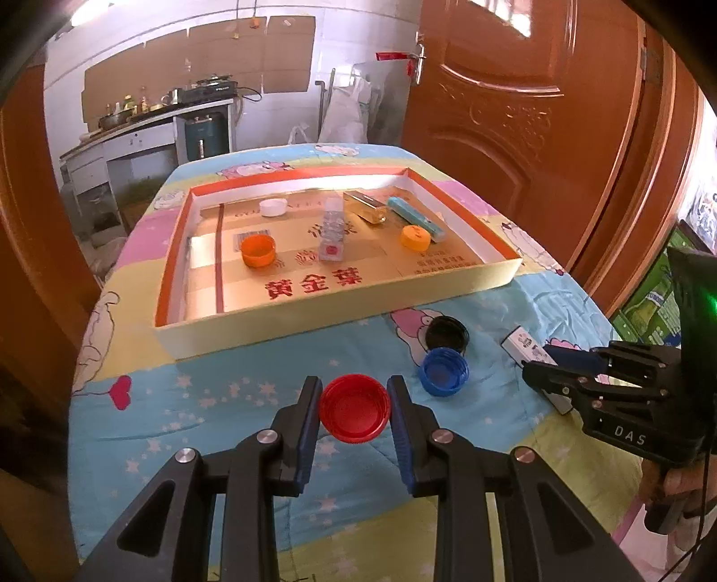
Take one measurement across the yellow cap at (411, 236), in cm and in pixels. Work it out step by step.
Physical span ≈ 2.9 cm
Edge pixels: (401, 233), (430, 243)
Apparent span = √((430 − 401)² + (243 − 233)²) = 31 px
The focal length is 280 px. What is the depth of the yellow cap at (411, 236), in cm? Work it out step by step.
Depth = focal length × physical span ÷ apparent span = 280 × 2.9 ÷ 31 = 26.2 cm
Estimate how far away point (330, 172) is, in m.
0.321
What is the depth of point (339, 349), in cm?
17.5
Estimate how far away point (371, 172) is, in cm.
34.0
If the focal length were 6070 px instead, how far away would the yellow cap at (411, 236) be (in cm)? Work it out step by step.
Depth = focal length × physical span ÷ apparent span = 6070 × 2.9 ÷ 31 = 567.8 cm
